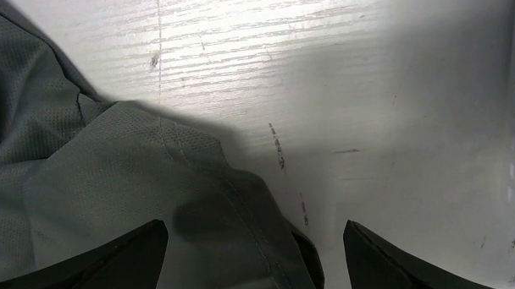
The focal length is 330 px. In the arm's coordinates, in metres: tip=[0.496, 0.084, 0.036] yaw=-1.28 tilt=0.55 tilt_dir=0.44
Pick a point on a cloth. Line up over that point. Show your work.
Cloth: at (92, 168)
Where the gripper would land: (256, 223)
Offset right in the picture ~ -0.072 m
Offset up in the picture ~ 0.027 m
Picture right, in the arm's axes = (cos(yaw), sin(yaw)) = (cos(-1.28), sin(-1.28)) = (0.287, -0.958)
Picture up, in the arm's axes = (-sin(yaw), cos(yaw)) = (0.958, 0.287)
Move = offset right * picture right + offset up * picture up = -0.072 * (0.287, -0.958) + 0.027 * (0.958, 0.287) = (0.005, 0.077) m
Goal = tip + move = (0.496, 0.084) + (0.005, 0.077) = (0.501, 0.161) m
Distance to move = sqrt(0.005**2 + 0.077**2) = 0.077 m
Lined up before the move (within 0.02 m)? 0.077 >= 0.02, so no
